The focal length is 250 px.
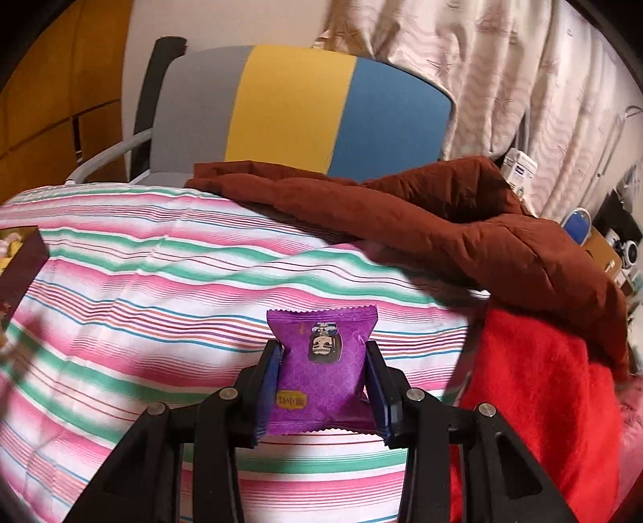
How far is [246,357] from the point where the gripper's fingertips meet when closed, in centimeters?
9.5

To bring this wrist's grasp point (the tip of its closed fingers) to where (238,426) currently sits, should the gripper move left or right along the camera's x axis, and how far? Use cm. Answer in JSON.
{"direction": "left", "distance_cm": 2.7}

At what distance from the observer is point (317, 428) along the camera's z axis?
0.086 metres

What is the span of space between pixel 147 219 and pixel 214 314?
0.680ft

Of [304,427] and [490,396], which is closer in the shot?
[304,427]

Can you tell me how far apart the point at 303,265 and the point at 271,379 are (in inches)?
7.66

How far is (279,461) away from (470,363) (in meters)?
0.219

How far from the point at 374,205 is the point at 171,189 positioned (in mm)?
340

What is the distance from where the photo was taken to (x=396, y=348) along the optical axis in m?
0.238

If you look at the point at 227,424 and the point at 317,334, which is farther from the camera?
the point at 317,334

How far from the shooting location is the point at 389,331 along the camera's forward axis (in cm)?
25.1

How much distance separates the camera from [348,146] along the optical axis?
748 mm

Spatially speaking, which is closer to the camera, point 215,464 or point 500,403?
point 215,464

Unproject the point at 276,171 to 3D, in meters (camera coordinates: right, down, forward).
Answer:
(-0.085, -0.216, 0.448)

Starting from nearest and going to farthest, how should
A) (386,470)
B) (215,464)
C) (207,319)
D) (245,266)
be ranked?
(215,464)
(386,470)
(207,319)
(245,266)

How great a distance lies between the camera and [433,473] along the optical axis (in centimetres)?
4.2

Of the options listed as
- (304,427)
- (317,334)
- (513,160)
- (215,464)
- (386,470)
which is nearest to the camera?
(215,464)

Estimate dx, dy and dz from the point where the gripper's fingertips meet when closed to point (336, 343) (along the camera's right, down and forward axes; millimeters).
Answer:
(6, -8, -20)

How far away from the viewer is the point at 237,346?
0.200m

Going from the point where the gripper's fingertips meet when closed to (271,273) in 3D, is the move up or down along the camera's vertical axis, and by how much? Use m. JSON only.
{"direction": "up", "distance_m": 0.044}

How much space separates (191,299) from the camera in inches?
8.47

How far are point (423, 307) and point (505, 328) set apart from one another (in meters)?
0.108

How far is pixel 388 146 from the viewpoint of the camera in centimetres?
73.9

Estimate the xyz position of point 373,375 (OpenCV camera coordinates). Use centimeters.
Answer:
(2.1, 3.8, 9.3)

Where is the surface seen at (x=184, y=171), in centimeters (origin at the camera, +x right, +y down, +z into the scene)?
(-54.2, -43.7, 80.8)

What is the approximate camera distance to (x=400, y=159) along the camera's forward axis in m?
0.759

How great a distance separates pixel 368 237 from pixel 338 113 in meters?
0.642
